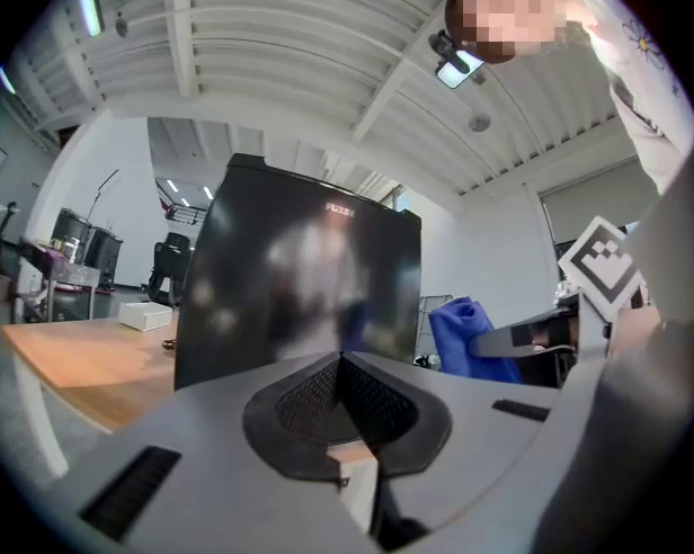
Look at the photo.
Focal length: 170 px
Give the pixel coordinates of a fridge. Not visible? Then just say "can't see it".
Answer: <302, 283>
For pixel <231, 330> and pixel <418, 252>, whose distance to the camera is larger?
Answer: pixel <418, 252>
